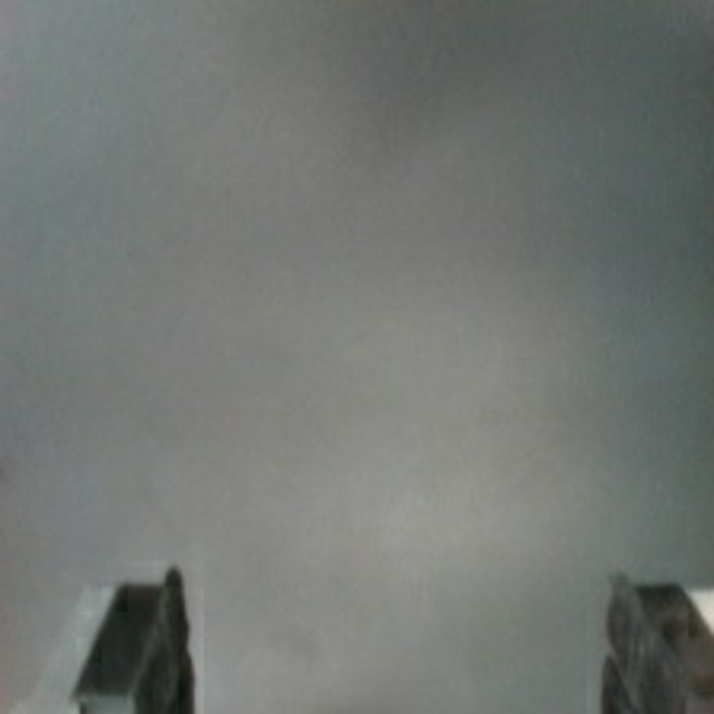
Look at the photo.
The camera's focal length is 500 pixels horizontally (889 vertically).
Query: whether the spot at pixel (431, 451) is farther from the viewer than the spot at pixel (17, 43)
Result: yes
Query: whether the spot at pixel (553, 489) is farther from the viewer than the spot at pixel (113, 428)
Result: yes
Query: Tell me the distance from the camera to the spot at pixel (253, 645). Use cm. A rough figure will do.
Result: 15 centimetres
